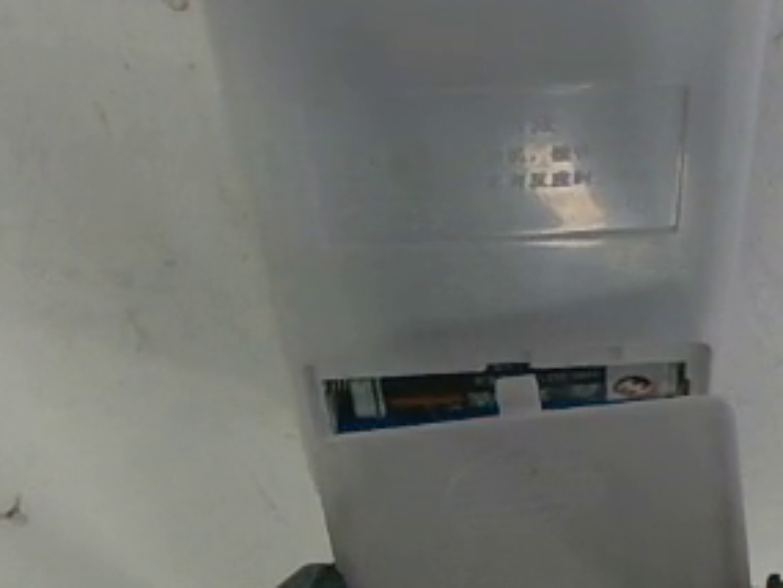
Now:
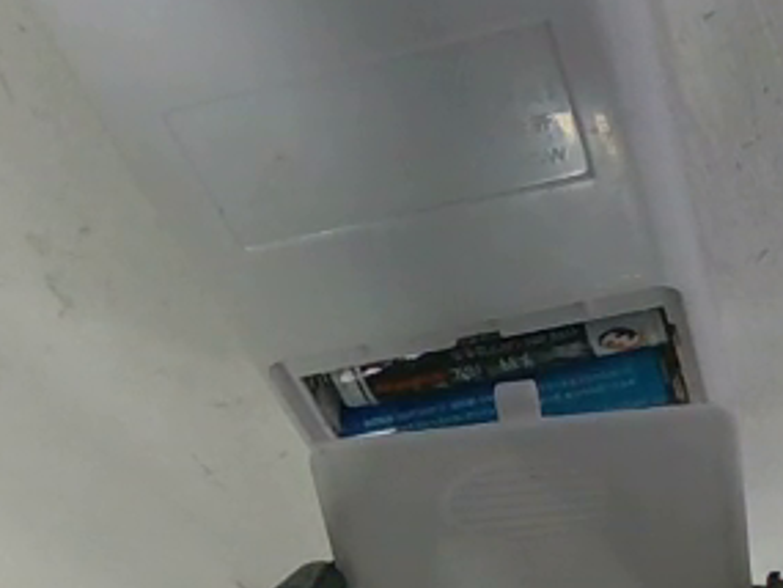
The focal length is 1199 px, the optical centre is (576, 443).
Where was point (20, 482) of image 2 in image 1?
[83, 522]
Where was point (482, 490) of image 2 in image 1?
moved
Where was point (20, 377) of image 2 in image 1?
[93, 415]
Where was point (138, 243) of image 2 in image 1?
[221, 274]
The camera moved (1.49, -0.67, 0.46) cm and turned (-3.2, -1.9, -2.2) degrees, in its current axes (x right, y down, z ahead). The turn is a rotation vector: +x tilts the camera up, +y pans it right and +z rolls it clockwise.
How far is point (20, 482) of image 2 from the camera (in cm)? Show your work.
Match in image 1: (83, 522)
Lens distortion: small
Without the rotation = (83, 522) rotated by (3.2, 1.9, 2.2) degrees = (128, 436)
Shift in x = 128 - 20 = 108 px
Pixels from centre = 128 - 576 = -448 px
Depth = (focal length * move right - pixels from centre * move ahead) / shift = (1199 * 1.49 - (-448) * 0.46) / 108 = (1786.51 - (-206.08)) / 108 = 1992.59 / 108 = 18.4 cm
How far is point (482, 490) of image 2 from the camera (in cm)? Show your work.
Match in image 1: it moved, so can't triangulate
Depth by eye ≈ 13.5 cm
